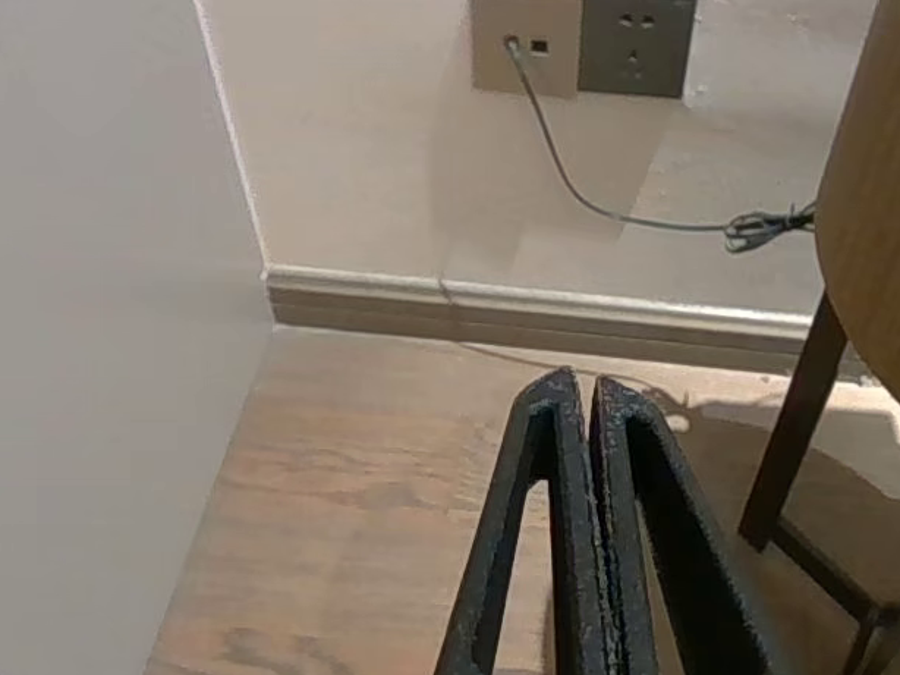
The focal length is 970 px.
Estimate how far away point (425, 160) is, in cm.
85.6
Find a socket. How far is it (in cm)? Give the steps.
Location: (639, 21)
Edges: (580, 36), (689, 45)
Apparent size = sqrt((689 - 580)^2 + (45 - 36)^2) = 109 px
Actual size: about 8.2 cm
Distance from the camera = focal length * actual size / apparent size = 970 * 8.2 / 109 = 73.0 cm
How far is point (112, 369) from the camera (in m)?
0.699
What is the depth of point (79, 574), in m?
0.681
